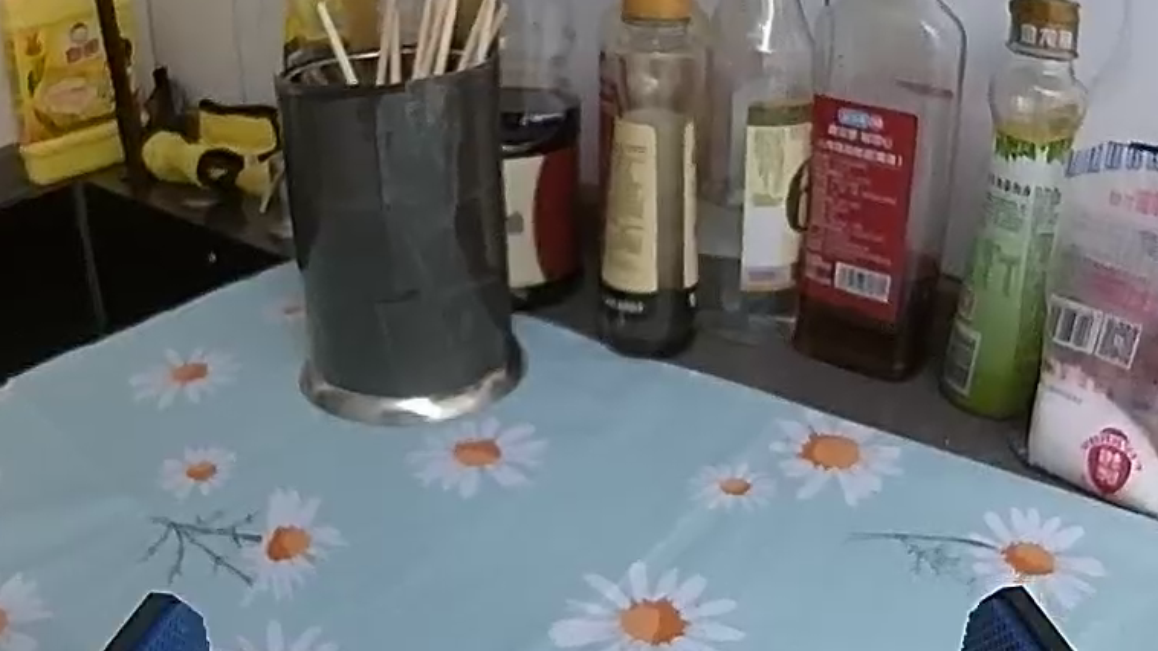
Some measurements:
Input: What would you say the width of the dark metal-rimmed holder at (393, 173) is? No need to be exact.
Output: To grasp the dark metal-rimmed holder at (393, 173), the gripper must open about 10 cm.
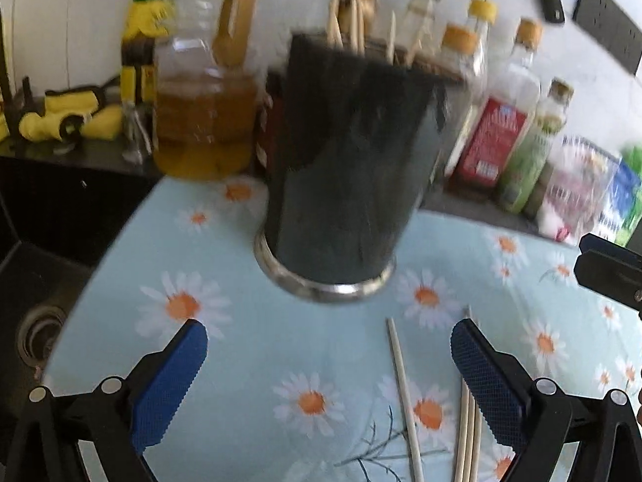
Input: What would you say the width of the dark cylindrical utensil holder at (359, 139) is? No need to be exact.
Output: To grasp the dark cylindrical utensil holder at (359, 139), the gripper must open about 9 cm.
